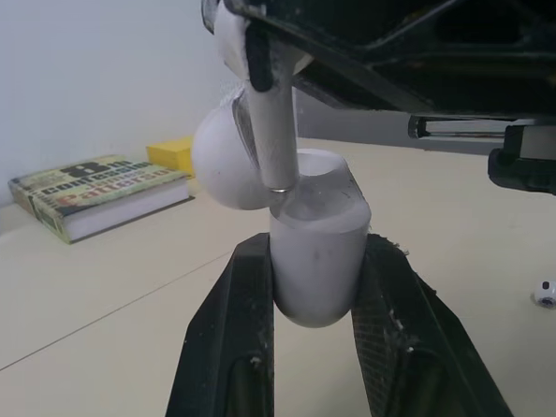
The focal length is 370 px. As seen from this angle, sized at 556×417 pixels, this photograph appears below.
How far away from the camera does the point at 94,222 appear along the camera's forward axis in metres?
0.42

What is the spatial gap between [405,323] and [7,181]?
2.099 ft

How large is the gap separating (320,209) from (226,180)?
1.9cm

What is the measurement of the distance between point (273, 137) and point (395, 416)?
52 mm

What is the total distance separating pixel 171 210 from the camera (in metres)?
0.47

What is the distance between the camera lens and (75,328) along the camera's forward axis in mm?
255

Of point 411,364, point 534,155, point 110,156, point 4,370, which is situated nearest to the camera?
point 411,364

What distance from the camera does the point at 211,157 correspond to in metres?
0.06

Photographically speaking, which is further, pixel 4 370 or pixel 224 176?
pixel 4 370

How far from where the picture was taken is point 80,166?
0.58 m

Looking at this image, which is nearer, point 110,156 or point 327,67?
point 327,67

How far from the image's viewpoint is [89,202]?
41.9 centimetres

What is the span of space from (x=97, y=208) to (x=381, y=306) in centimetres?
42.5

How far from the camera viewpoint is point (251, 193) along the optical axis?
0.220 ft

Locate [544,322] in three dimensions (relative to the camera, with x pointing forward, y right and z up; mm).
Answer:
(223, 164, -70)

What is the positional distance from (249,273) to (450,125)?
7.8cm

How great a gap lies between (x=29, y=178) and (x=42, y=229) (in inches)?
5.83

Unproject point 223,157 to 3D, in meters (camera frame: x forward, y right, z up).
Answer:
(0.063, -0.009, 0.009)

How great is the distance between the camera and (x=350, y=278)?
7.6 centimetres

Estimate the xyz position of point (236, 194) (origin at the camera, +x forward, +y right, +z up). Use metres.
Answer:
(0.067, -0.008, 0.003)

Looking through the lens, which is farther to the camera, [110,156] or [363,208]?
[110,156]

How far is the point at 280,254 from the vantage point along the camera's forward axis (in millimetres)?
75

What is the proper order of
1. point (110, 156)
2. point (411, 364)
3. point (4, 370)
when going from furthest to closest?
point (110, 156)
point (4, 370)
point (411, 364)
